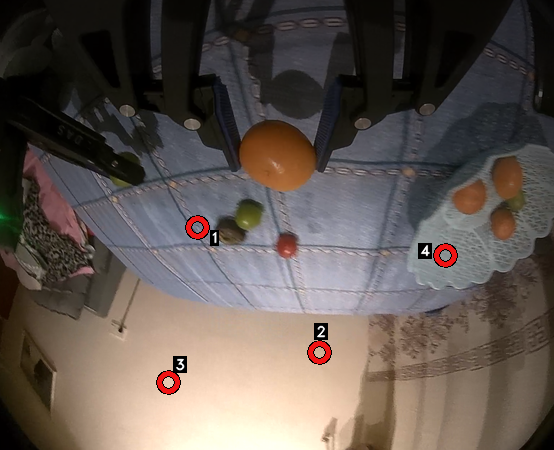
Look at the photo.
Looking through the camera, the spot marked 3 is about 89.0 cm away.
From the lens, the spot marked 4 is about 21.7 cm away.
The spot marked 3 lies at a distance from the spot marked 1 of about 116.5 cm.
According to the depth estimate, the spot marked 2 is 94.7 cm from the camera.
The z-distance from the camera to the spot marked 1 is 29.5 cm.
